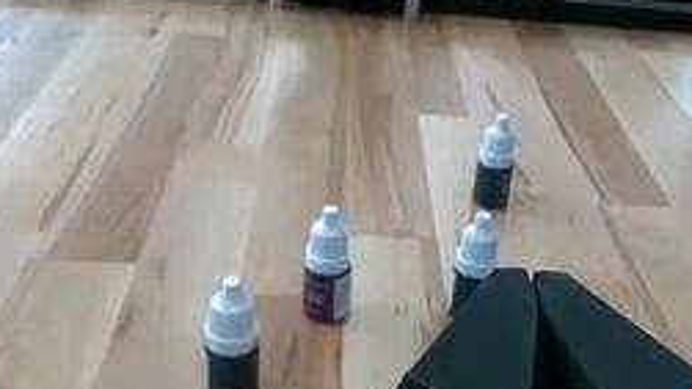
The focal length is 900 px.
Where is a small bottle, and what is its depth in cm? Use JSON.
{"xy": [329, 241], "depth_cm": 35.2}
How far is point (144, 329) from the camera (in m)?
0.347
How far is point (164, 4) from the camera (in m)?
0.682
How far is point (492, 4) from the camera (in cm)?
73.5
